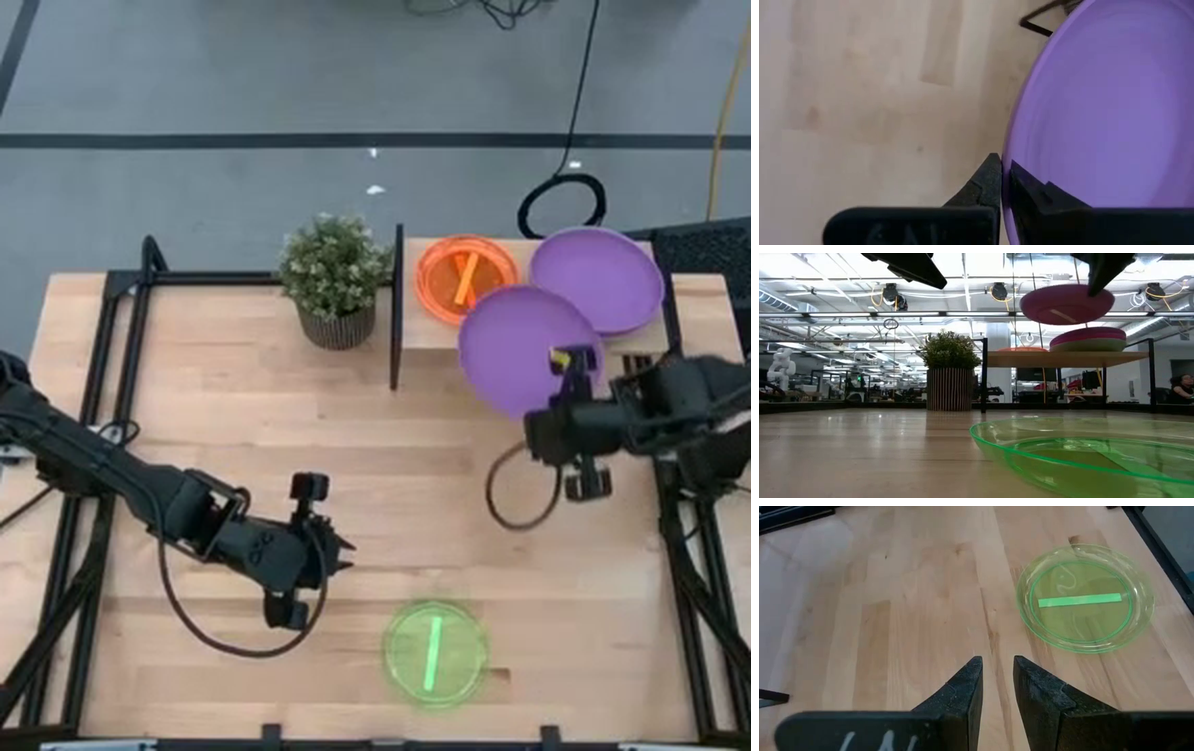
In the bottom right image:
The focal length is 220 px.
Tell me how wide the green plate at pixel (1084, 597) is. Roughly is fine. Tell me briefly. 161 millimetres, roughly.
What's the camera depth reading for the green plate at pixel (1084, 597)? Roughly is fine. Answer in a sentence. It's 277 millimetres away.
